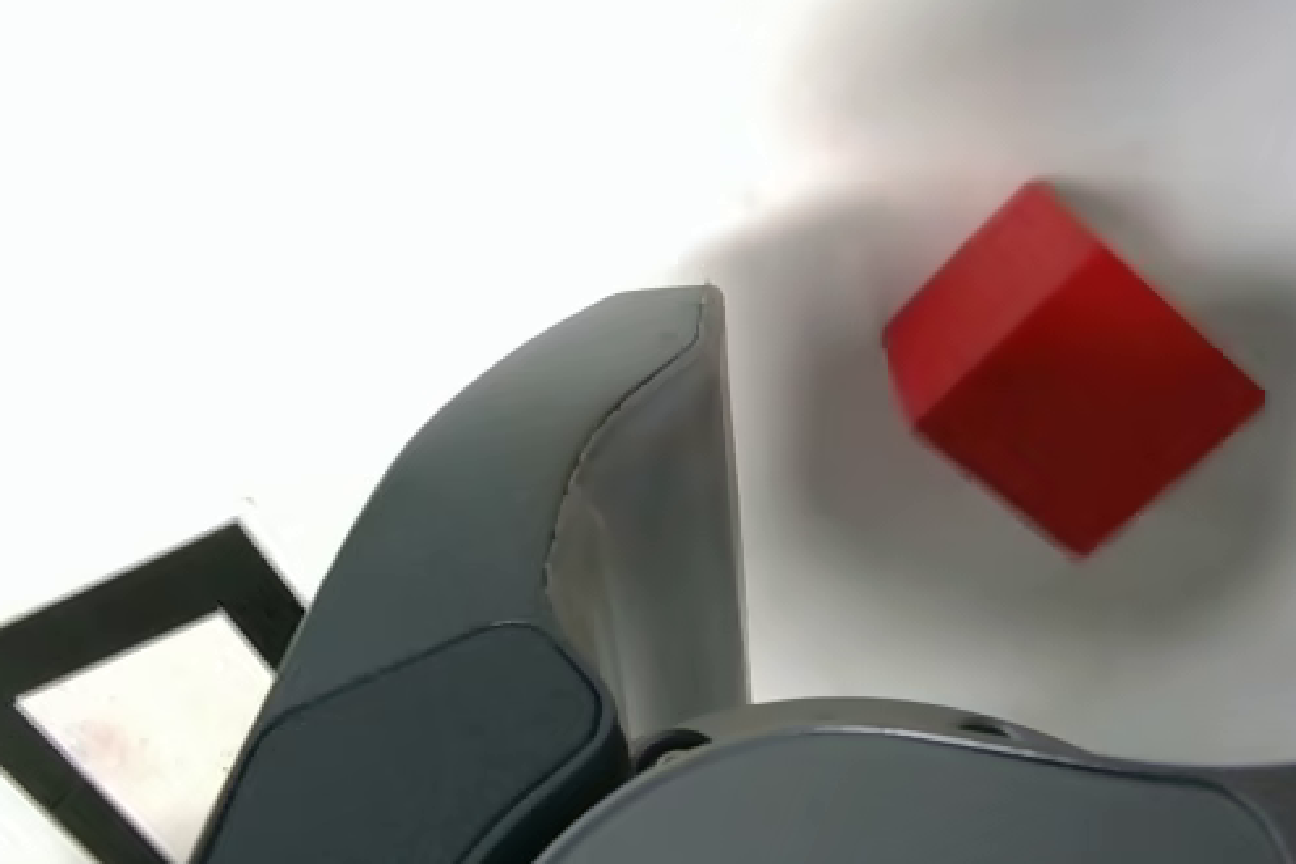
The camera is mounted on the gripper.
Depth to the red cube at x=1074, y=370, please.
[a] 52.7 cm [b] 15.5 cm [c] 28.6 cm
[b] 15.5 cm
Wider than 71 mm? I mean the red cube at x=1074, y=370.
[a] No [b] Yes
[a] No
